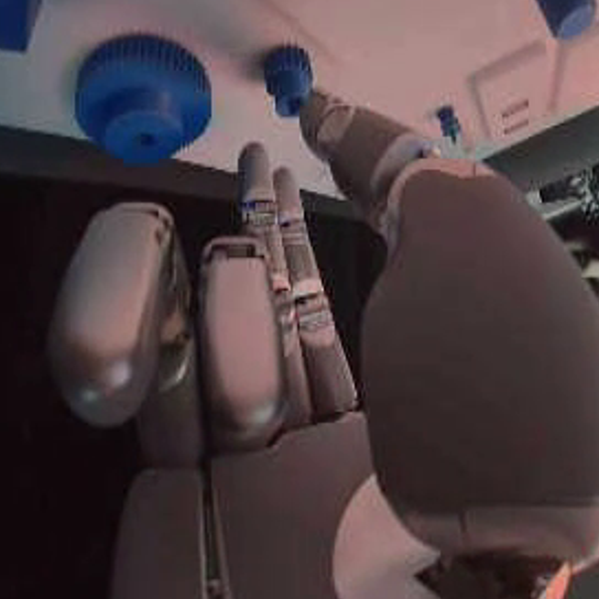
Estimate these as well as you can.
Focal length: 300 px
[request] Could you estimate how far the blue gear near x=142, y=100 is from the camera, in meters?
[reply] Roughly 0.10m from the viewpoint.
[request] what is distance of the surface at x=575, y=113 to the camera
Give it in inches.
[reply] Looks like 7in.
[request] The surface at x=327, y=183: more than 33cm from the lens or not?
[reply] No.
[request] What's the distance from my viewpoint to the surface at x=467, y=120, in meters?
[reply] It's 0.19m away.
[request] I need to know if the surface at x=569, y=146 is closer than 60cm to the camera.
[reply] Yes.
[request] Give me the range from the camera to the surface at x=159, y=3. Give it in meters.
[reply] Roughly 0.08m from the viewpoint.
